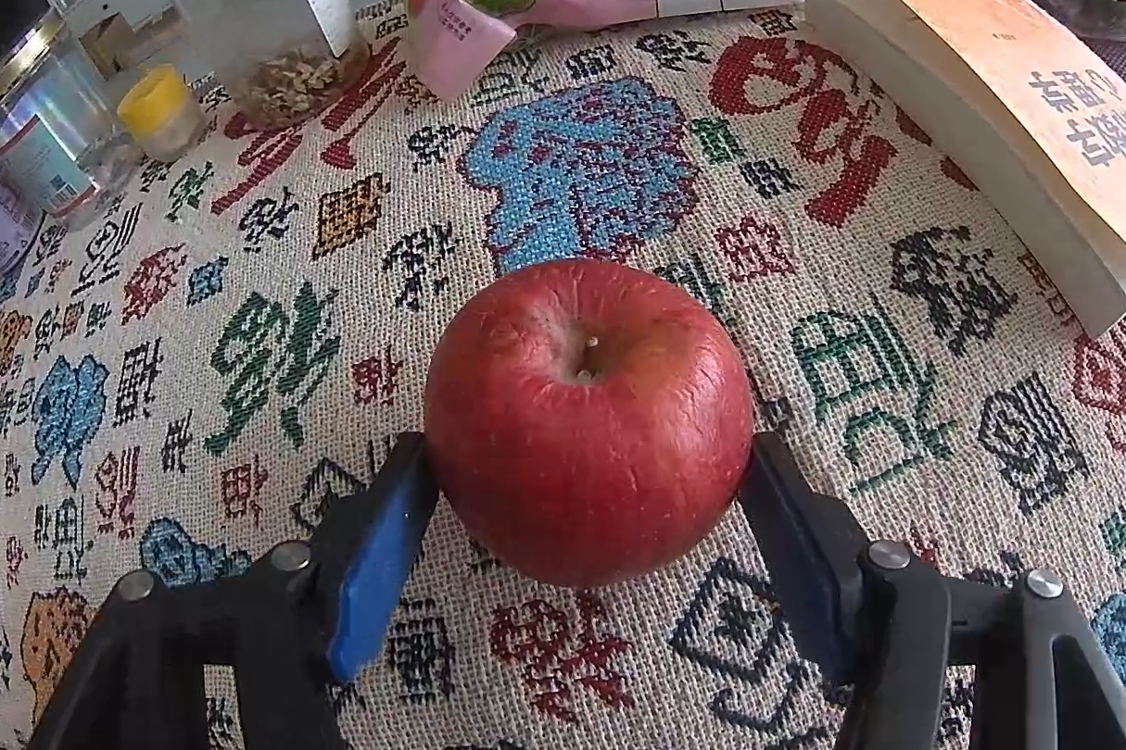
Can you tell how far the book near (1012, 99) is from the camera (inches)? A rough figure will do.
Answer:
6 in
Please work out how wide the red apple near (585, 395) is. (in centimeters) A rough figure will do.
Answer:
6 cm
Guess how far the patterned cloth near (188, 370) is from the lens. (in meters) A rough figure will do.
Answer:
0.19 m
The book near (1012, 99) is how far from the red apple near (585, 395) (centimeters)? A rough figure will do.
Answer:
19 cm
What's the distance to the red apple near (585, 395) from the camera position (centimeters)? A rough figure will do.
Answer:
10 cm
